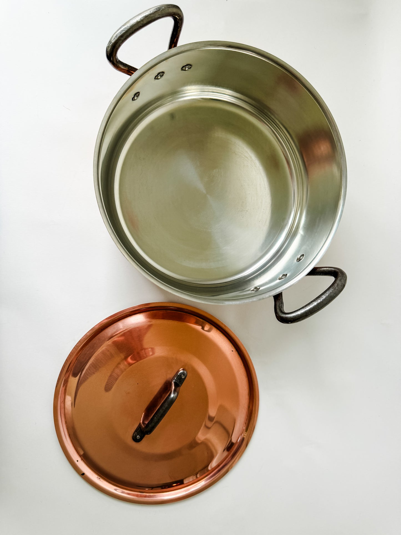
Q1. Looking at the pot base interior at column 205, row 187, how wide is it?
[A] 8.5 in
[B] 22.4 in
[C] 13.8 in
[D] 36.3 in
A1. A

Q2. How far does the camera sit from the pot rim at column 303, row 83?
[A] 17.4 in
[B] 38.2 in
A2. A

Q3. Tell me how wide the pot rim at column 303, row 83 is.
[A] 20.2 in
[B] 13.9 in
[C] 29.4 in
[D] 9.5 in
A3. D

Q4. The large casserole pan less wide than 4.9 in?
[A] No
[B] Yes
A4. A

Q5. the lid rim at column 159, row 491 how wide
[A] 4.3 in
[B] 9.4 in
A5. B

